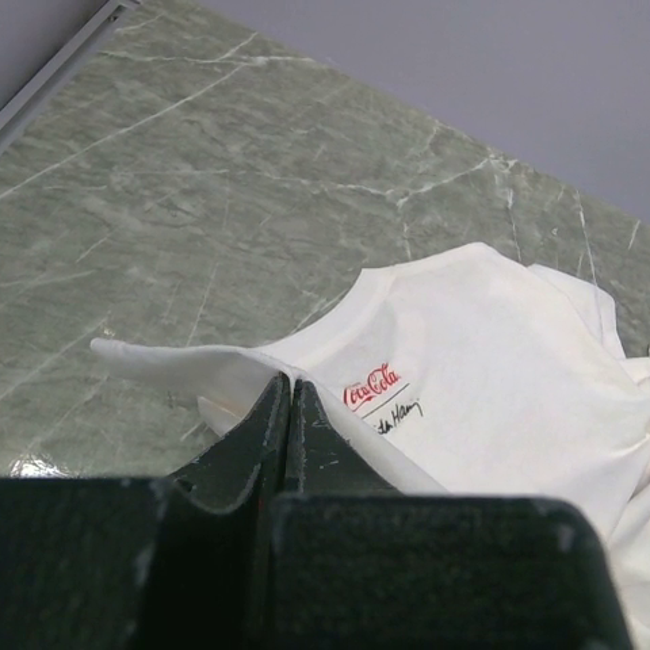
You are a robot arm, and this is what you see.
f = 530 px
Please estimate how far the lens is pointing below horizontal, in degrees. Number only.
55

